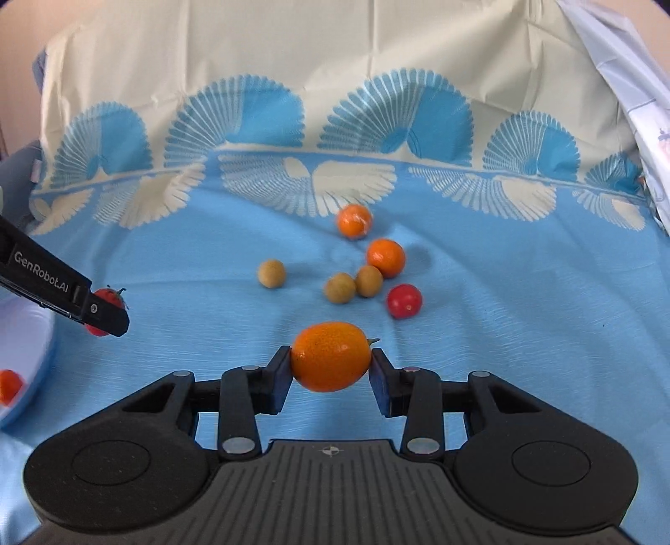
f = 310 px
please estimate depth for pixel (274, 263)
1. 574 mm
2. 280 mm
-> 2.
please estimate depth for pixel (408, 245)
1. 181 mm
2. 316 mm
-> 2.
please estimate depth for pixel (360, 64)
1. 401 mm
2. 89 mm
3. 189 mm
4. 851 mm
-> 1.
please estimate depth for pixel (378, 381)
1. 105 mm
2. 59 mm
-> 1.
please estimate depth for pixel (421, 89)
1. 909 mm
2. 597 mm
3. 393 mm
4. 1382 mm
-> 3.
